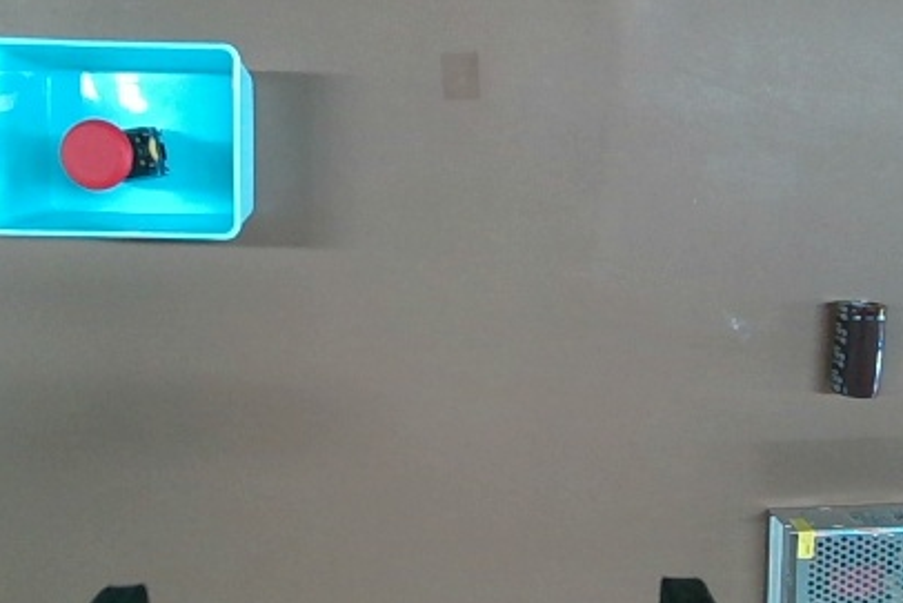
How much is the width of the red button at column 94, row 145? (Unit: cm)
Approximately 3.7 centimeters
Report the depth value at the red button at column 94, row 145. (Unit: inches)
Approximately 18.6 inches
